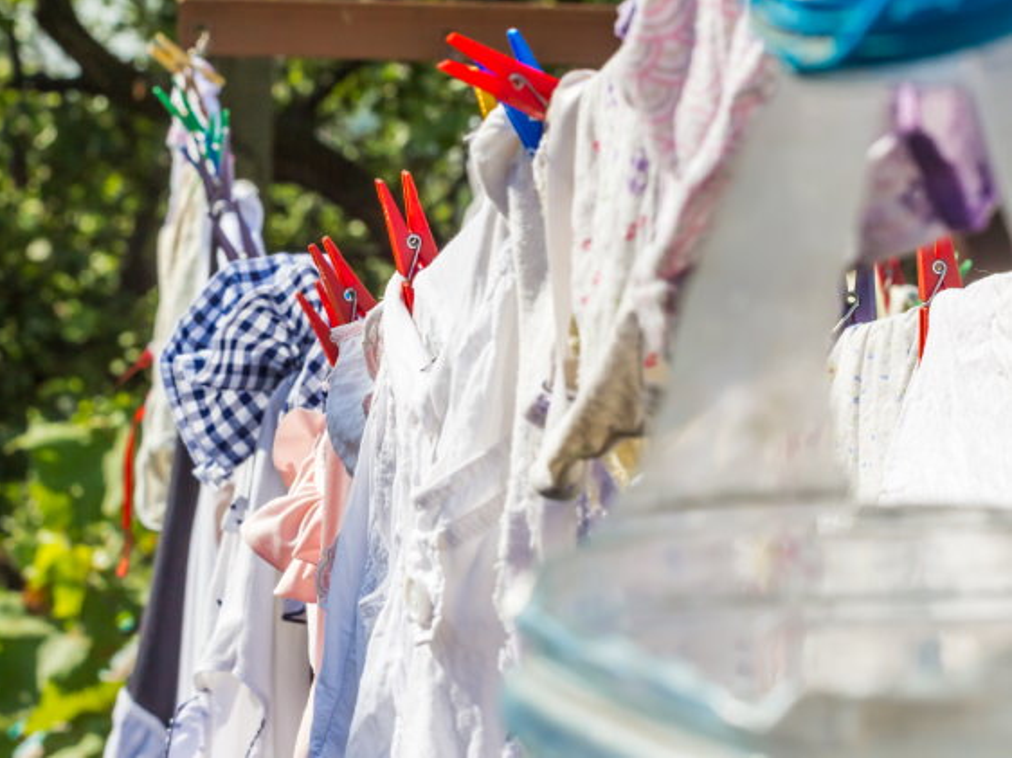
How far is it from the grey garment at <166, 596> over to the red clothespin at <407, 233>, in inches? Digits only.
26.0

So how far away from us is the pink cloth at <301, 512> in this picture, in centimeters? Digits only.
180.4

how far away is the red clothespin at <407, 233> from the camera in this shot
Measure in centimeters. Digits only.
175.1

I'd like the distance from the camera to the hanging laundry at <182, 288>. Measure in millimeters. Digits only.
2413

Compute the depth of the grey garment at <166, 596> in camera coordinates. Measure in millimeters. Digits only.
2318

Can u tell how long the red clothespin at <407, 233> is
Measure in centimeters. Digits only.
8.5

